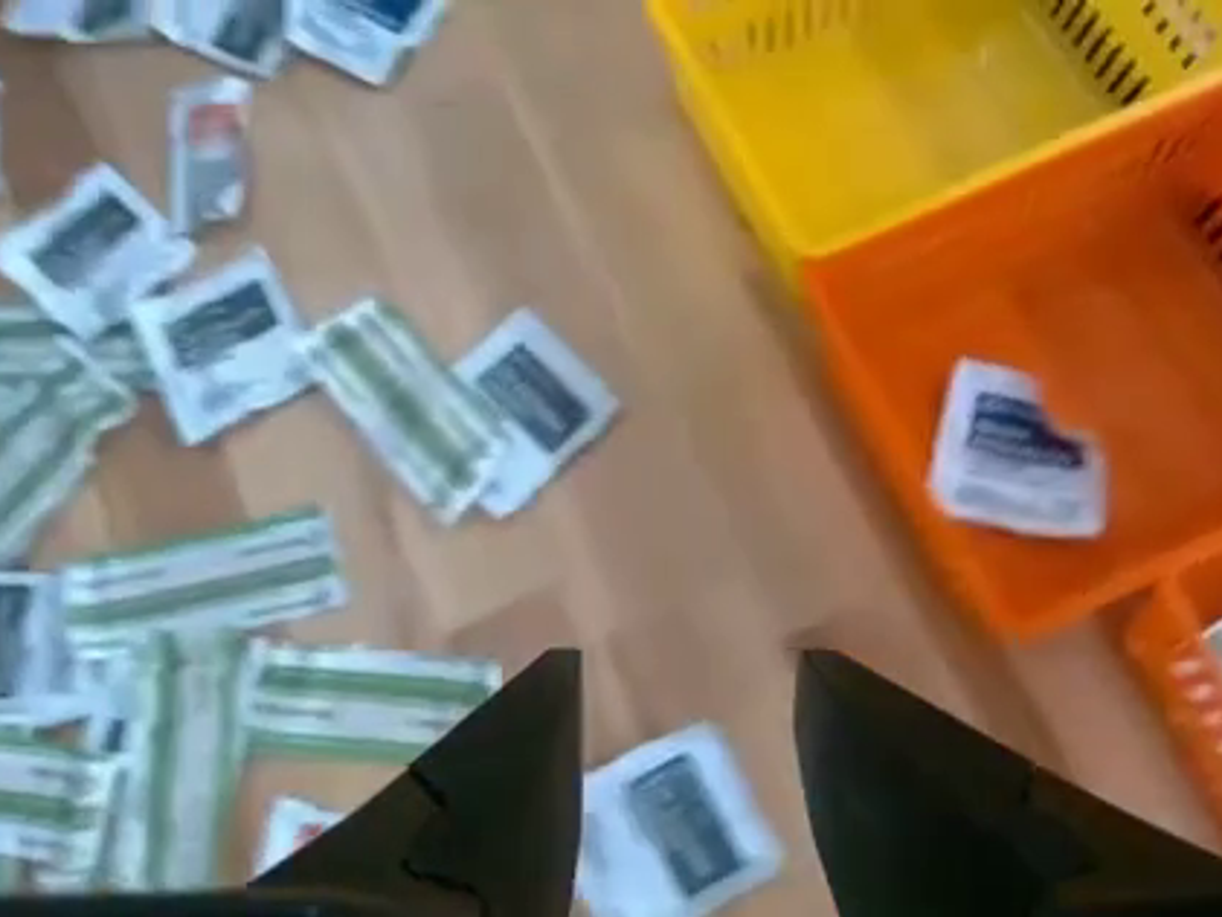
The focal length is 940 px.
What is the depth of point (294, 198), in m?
0.332
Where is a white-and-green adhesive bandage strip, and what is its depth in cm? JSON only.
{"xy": [10, 468], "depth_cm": 30.7}
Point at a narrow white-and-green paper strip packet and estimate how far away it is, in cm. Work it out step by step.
Location: (251, 576)
Edge pixels: (67, 619), (338, 554)
Size in pixels = √((338 - 67)² + (619 - 554)²) = 279 px
True size ≈ 8.8 cm
Depth = focal length · true size / size in pixels = 940 · 8.8 / 279 = 29.6 cm
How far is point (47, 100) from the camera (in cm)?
34.9
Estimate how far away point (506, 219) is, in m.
0.325
